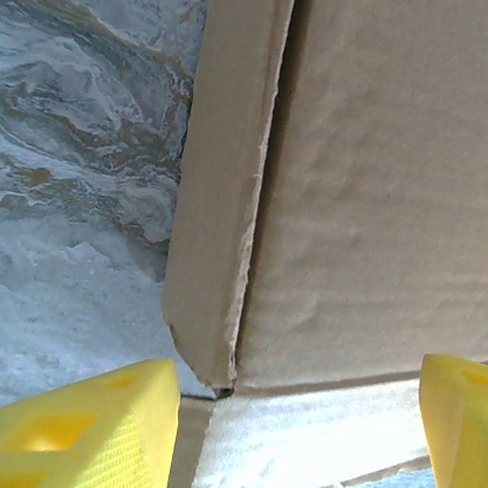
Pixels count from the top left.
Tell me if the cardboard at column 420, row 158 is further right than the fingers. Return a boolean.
True
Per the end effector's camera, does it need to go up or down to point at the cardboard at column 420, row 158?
Up.
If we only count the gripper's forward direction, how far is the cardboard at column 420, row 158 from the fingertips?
About 68 millimetres.
